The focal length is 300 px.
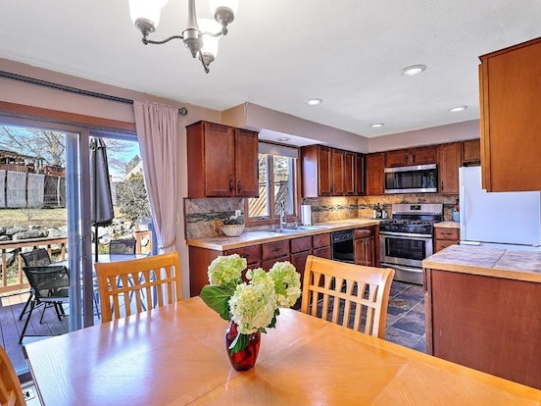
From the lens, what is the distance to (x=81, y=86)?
7.76 ft

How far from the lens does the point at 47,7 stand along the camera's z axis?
4.99 feet

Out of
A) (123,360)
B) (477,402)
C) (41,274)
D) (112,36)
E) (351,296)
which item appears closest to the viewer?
(477,402)

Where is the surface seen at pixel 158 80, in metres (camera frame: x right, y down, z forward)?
(-0.94, -1.02, 2.49)

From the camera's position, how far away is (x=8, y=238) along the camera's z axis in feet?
7.16

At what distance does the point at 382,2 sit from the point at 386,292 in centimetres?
144

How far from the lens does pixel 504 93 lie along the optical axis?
167 centimetres

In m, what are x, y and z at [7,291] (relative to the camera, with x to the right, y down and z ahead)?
(-1.98, 0.67, 2.21)

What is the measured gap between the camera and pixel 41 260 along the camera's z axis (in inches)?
91.6

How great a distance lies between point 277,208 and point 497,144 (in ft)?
9.47

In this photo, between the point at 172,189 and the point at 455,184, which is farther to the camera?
the point at 455,184

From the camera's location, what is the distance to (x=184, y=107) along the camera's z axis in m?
3.07

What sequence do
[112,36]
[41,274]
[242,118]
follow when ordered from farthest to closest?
[242,118] > [41,274] > [112,36]

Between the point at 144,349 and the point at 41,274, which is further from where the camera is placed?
the point at 41,274

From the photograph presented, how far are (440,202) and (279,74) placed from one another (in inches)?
145

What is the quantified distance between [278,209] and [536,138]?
304 centimetres

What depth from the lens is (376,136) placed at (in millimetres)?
5126

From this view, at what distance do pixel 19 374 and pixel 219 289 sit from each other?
222 centimetres

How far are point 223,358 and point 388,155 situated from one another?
4.75 meters

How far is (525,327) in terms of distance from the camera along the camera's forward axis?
1.68m

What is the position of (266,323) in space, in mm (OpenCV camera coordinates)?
(-14, 341, 866)

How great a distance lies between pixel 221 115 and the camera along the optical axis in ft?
11.2

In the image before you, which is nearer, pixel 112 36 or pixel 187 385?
pixel 187 385
